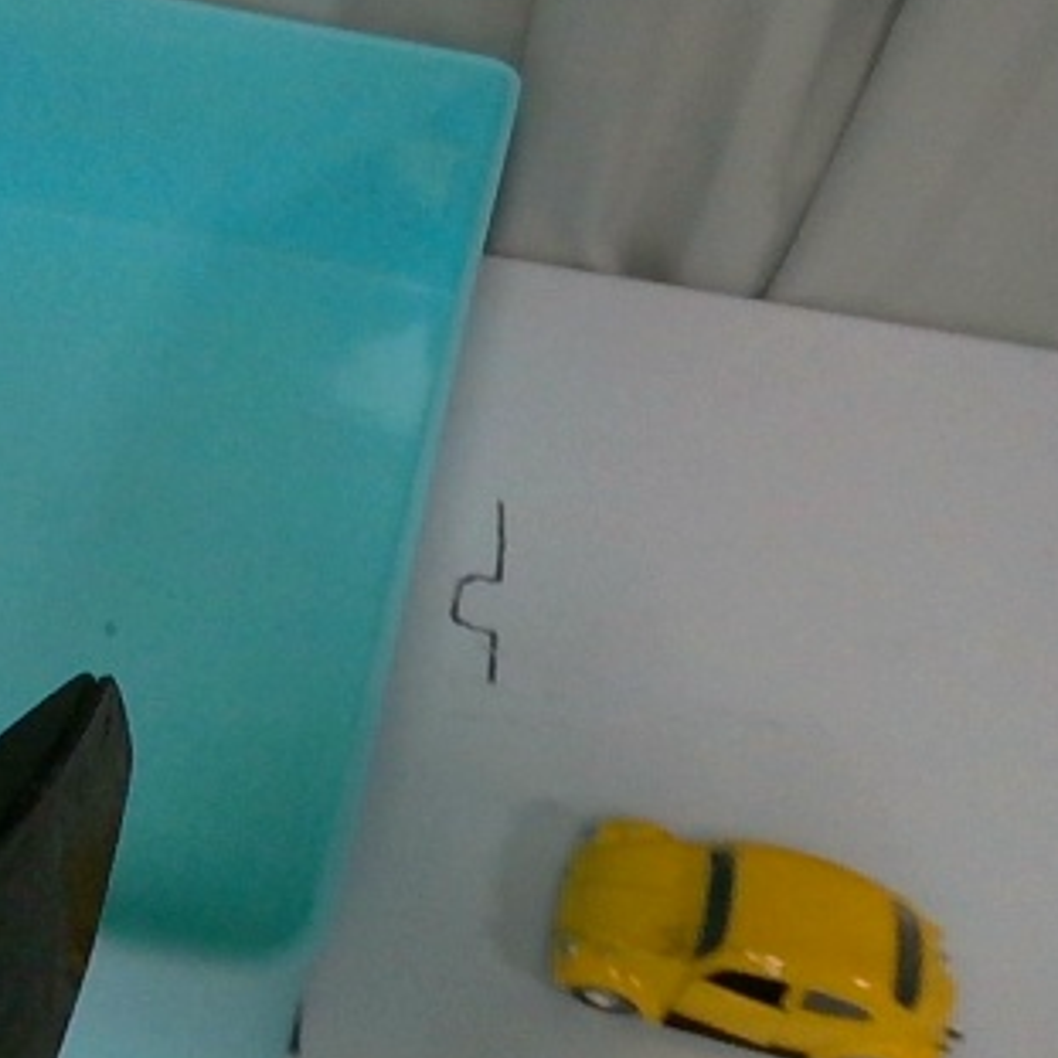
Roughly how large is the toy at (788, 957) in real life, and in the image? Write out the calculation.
Real span ≈ 10.3 cm
Edge pixels: (564, 893), (953, 1004)
Span in the image = √((953 − 564)² + (1004 − 893)²) = 405 px
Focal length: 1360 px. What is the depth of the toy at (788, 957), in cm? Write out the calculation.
Distance from the camera = focal length × real span / span in the image = 1360 × 10.3 / 405 = 34.6 cm
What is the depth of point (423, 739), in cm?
40.2
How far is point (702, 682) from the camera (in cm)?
43.3
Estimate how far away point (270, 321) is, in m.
0.51
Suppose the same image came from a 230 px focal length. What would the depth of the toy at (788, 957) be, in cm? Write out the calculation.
Distance from the camera = focal length × real span / span in the image = 230 × 10.3 / 405 = 5.8 cm
